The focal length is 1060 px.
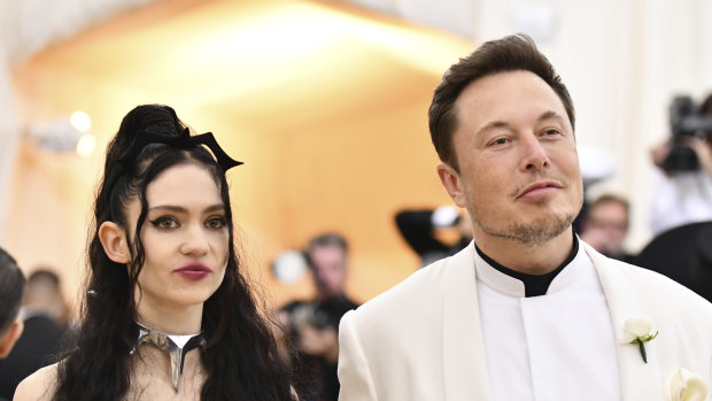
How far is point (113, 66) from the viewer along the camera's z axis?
8055 mm

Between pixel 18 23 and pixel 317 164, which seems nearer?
pixel 18 23

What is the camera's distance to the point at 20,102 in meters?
7.56

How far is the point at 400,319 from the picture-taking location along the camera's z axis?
102 inches

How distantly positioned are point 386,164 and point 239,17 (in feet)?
8.00

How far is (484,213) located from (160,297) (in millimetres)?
799

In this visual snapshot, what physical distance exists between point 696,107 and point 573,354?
102 inches

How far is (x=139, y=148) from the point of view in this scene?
8.59ft

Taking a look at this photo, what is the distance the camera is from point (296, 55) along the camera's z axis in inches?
332

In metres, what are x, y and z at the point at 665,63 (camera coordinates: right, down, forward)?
(2.20, -0.97, 7.56)

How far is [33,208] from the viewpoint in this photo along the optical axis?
7.71 m

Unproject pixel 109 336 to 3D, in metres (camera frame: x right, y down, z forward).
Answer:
(-0.59, 0.33, 2.55)

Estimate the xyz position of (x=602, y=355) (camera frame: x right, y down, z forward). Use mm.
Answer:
(568, 357, 2449)

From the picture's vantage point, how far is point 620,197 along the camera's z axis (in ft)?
17.0

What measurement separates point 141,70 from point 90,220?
18.4 ft

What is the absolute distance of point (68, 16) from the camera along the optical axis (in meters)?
7.50

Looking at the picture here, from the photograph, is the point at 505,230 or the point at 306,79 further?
the point at 306,79

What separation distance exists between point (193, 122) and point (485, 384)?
663 centimetres

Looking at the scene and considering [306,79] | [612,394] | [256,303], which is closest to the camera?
[612,394]

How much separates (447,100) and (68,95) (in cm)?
575

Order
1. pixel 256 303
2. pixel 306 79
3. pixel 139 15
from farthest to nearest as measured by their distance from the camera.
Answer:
pixel 306 79
pixel 139 15
pixel 256 303

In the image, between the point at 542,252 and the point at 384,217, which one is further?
the point at 384,217

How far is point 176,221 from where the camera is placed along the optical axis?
8.34ft
